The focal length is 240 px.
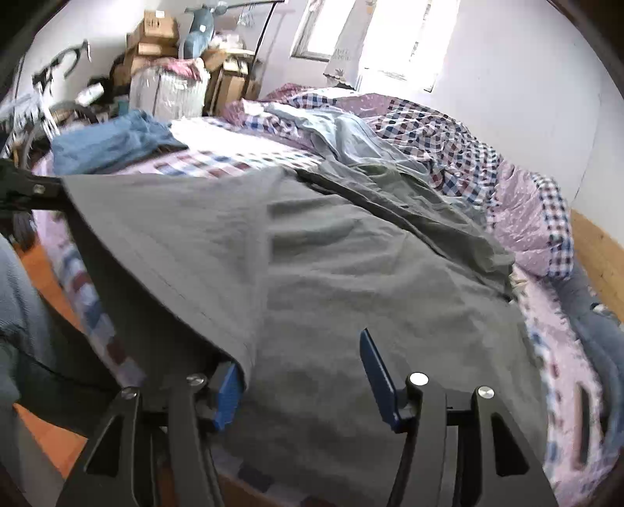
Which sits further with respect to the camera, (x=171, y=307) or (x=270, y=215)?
(x=270, y=215)

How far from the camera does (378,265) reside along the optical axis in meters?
0.225

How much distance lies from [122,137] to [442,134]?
3.403 ft

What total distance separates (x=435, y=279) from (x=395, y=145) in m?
0.677

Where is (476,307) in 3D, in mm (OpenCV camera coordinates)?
(183, 41, 211)

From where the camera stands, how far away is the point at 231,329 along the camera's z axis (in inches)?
4.09

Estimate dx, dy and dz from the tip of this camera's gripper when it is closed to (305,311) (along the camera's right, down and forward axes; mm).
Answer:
(-3, -7, 38)

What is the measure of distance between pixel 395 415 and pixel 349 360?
0.279ft

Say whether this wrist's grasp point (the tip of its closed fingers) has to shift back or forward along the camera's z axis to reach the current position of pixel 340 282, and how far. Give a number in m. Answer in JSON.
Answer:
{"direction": "forward", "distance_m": 0.067}

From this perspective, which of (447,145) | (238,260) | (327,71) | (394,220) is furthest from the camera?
(327,71)

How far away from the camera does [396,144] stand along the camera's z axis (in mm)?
713

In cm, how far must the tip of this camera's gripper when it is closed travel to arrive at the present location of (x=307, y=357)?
2.2

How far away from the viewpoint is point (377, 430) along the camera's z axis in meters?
0.118

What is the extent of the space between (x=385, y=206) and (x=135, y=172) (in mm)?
394

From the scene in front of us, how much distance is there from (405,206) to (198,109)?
1380mm

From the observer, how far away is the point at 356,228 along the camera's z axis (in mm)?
263

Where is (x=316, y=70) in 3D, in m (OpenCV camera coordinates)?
(0.052, -1.280, 1.141)

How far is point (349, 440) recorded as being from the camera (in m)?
0.114

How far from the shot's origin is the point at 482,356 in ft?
0.537

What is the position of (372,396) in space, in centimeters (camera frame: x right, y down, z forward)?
(4.0, 8.0, 13.2)

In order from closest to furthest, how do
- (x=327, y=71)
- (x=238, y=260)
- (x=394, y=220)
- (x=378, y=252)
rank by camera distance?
(x=238, y=260) → (x=378, y=252) → (x=394, y=220) → (x=327, y=71)

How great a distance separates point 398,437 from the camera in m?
0.114

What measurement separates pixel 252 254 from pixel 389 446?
0.156 m

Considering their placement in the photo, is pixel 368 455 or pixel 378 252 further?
pixel 378 252

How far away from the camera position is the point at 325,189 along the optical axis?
14.34 inches

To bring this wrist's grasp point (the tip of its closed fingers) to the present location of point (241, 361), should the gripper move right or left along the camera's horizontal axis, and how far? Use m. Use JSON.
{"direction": "left", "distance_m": 0.029}

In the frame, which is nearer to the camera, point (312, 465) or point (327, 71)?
point (312, 465)
